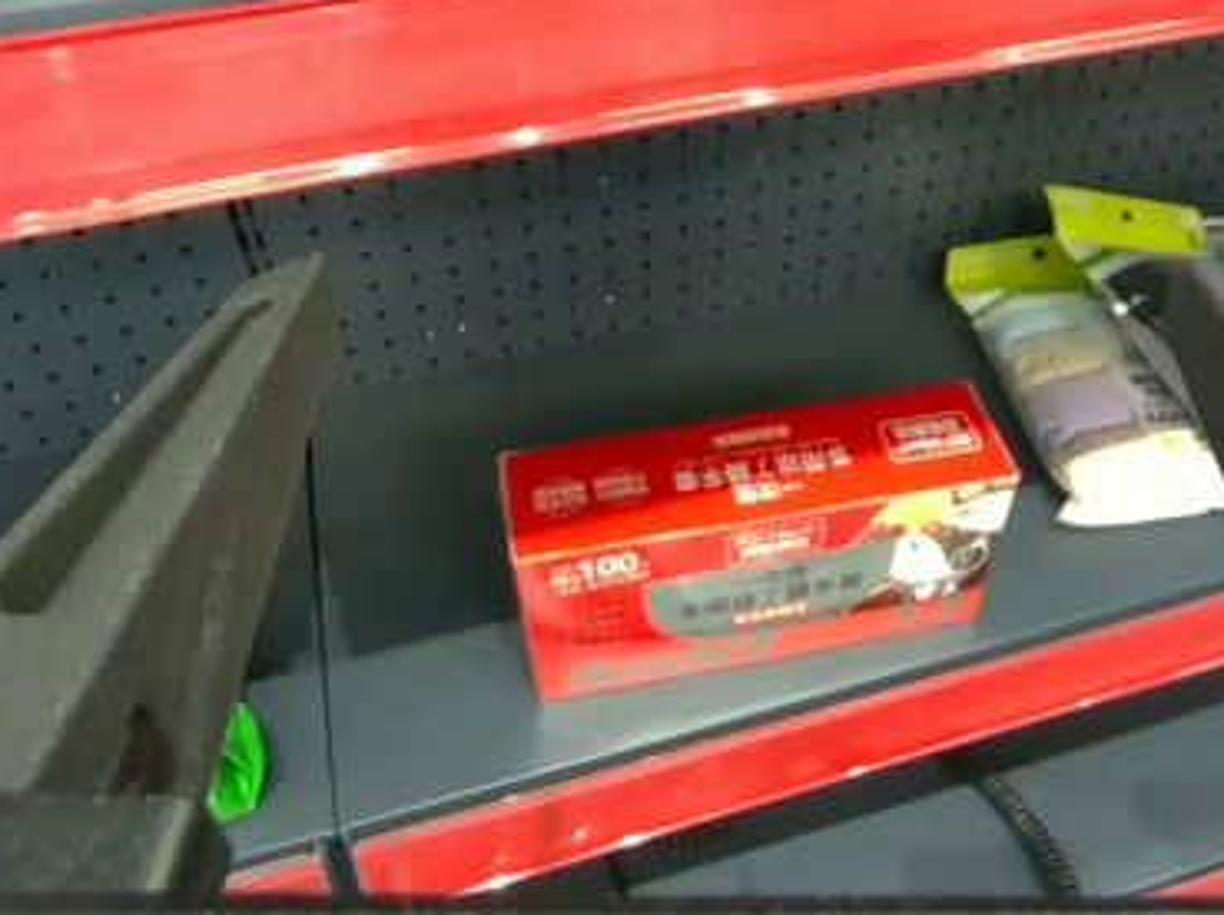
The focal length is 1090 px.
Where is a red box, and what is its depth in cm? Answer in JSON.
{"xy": [748, 538], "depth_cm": 49.1}
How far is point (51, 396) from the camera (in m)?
0.674
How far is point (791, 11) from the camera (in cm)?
25.5
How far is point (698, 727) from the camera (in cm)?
54.3
